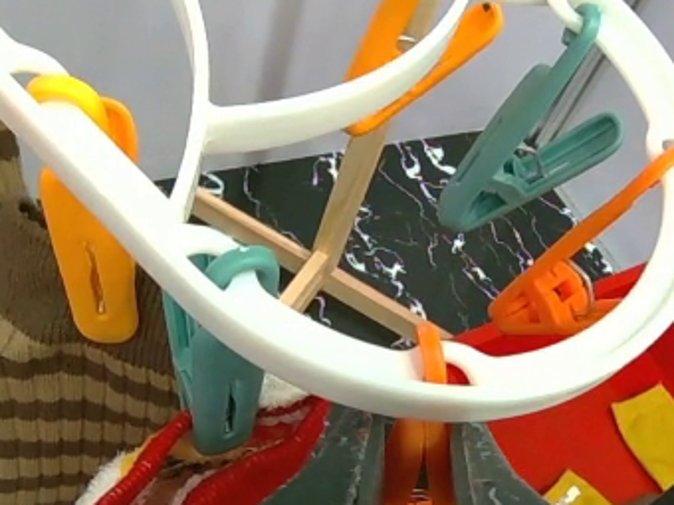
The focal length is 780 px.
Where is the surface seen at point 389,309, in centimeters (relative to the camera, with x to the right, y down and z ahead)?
(4.7, 5.2, 68.4)

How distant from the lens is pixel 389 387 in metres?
0.121

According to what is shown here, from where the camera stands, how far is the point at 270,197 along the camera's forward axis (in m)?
0.760

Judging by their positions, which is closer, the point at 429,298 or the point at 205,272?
the point at 205,272

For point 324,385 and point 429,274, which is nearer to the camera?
point 324,385

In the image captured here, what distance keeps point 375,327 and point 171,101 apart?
0.840 ft

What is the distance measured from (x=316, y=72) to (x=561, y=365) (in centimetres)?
60.9

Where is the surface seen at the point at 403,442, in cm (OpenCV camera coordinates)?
(1.1, 3.3, 13.1)

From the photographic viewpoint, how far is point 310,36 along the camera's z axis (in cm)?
67.6

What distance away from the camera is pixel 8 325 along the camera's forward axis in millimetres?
213

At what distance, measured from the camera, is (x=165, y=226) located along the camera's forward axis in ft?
0.437

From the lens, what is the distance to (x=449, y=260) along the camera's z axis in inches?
30.13

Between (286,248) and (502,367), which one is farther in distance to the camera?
(286,248)

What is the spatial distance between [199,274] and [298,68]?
1.948ft

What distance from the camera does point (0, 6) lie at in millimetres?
551

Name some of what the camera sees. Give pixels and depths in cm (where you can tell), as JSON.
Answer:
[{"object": "hanger", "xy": [552, 377]}, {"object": "teal peg", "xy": [213, 361], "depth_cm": 14.7}]

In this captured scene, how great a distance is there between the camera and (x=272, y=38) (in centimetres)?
66.2
